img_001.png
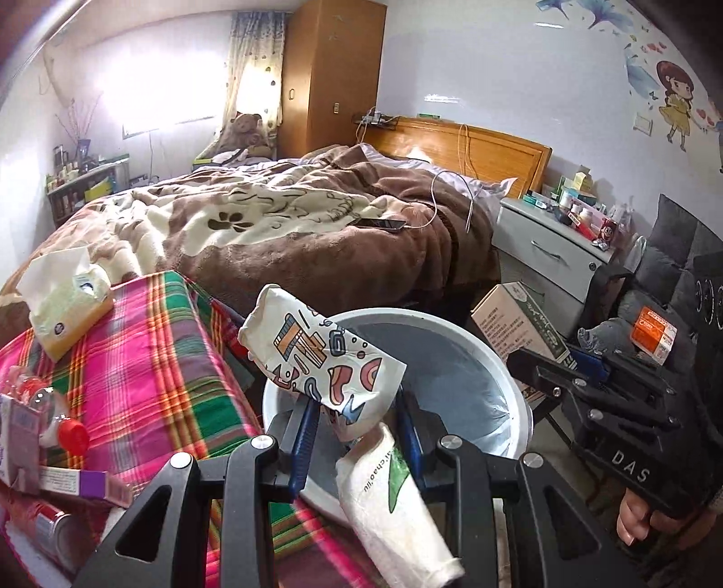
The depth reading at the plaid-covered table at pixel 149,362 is 215 mm.
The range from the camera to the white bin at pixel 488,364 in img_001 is 267 mm.
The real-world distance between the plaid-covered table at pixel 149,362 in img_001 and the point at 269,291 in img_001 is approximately 198 mm.
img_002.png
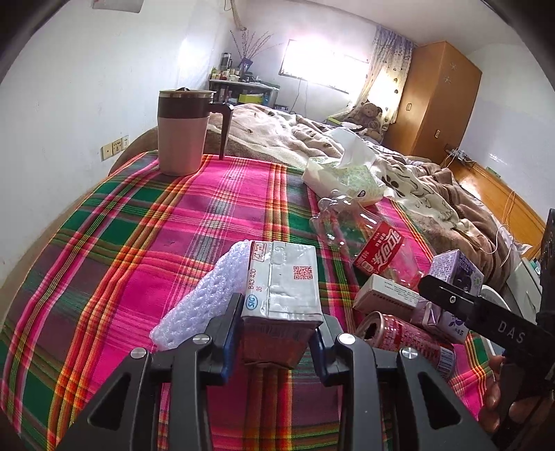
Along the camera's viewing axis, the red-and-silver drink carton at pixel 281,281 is 95 mm out.
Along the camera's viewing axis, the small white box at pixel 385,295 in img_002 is 158 mm out.
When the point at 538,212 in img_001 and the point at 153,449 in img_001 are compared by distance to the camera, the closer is the point at 153,449 in img_001.
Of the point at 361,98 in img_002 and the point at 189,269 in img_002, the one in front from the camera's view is the point at 189,269 in img_002.
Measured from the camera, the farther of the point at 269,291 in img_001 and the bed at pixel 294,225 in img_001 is the bed at pixel 294,225 in img_001.
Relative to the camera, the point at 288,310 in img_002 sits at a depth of 85 mm.
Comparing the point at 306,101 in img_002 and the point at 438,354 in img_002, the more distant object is the point at 306,101 in img_002.
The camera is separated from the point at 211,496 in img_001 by 63 mm.
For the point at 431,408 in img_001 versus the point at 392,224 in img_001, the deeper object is the point at 392,224 in img_001.
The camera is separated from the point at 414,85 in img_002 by 1436 mm.
